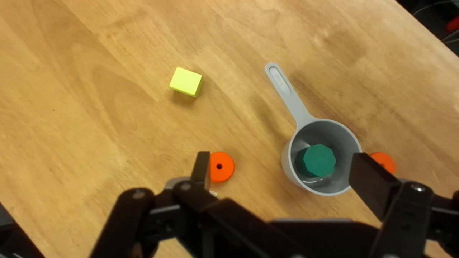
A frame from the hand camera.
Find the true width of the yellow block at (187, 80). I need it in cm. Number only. 3.7
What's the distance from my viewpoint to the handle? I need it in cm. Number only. 29.7
